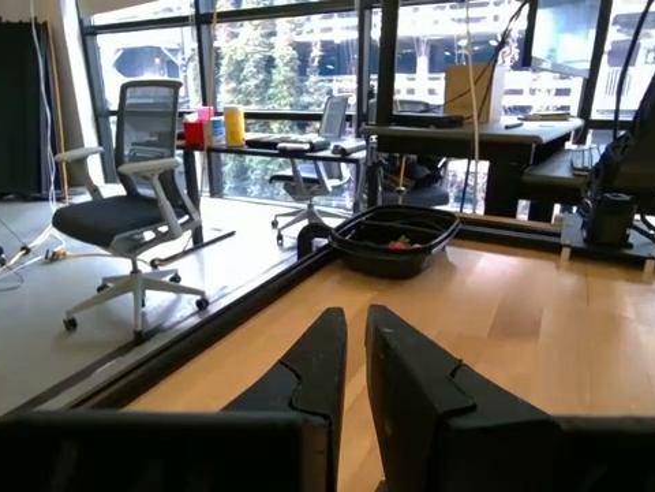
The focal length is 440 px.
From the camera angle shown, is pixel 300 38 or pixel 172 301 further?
pixel 300 38

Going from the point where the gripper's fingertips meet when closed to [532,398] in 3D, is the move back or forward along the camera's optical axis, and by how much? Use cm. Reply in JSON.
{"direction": "forward", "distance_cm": 24.5}

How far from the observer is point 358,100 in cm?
306.4

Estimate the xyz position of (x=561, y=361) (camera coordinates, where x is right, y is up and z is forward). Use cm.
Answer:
(21.2, -10.5, 40.3)

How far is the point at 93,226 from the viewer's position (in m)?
1.751

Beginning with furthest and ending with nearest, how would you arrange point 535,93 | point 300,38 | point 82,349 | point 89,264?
point 300,38 → point 89,264 → point 535,93 → point 82,349

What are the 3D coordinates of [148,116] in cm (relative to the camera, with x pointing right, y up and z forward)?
(-79.6, 57.0, 193.6)

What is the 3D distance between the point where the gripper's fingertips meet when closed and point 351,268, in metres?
0.502

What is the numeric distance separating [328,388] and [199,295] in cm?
215.9

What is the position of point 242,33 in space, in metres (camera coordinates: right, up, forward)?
(-0.645, 1.597, 3.315)

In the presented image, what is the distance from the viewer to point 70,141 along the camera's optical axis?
3666 millimetres

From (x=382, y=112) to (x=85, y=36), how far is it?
359.8 centimetres

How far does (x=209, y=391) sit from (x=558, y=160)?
1024 millimetres

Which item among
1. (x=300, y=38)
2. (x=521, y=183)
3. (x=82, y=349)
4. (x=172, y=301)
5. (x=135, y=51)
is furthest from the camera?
(x=135, y=51)

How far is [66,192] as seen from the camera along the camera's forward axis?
10.451 ft

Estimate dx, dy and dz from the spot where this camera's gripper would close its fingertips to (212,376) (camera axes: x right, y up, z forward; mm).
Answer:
(-108, -93, 271)

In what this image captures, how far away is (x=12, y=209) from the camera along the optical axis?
357.2 centimetres

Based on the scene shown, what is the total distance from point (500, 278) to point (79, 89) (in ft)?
13.069

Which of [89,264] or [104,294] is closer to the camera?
[104,294]

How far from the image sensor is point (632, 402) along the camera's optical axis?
0.350 metres

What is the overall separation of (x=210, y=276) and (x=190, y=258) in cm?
32.8

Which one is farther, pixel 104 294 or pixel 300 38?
pixel 300 38

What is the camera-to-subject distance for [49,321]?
200.5 centimetres

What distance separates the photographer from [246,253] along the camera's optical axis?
278.6cm

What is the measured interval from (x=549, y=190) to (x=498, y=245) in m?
0.329

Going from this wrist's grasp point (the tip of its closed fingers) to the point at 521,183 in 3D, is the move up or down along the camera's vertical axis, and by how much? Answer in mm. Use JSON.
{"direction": "up", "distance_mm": 156}

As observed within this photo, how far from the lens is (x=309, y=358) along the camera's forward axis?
7.5 centimetres
